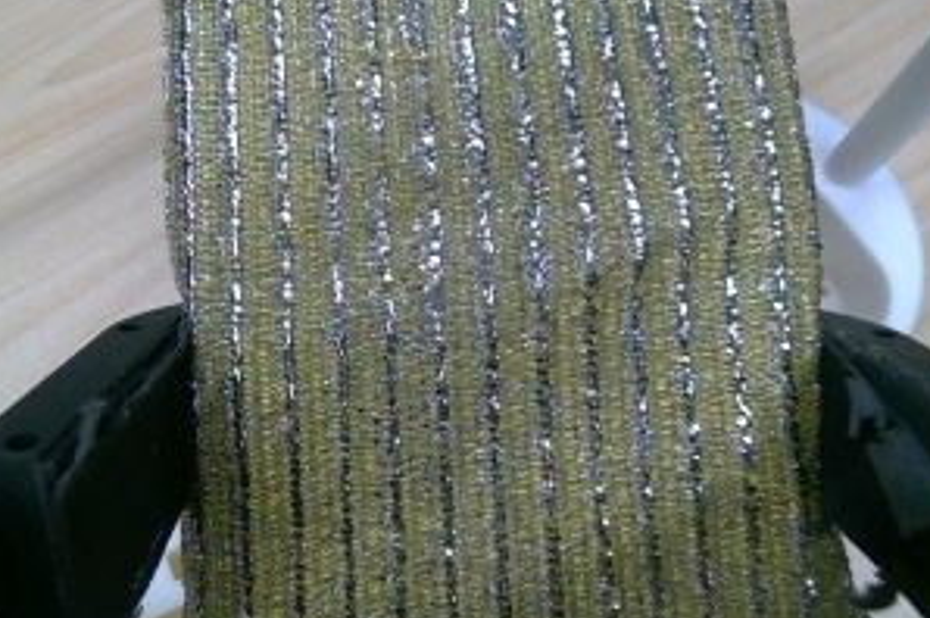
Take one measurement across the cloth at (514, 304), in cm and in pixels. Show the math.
True size ≈ 7.5 cm
Opposite edges: (193, 314), (817, 295)
Size in pixels = √((817 - 193)² + (314 - 295)²) = 624 px
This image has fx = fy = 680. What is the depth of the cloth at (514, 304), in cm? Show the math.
Distance = focal length × true size / size in pixels = 680 × 7.5 / 624 = 8.2 cm
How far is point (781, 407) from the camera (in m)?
0.08
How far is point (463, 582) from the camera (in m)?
0.08
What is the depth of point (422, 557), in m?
0.08
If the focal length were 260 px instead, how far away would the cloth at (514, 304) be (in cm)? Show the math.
Distance = focal length × true size / size in pixels = 260 × 7.5 / 624 = 3.1 cm
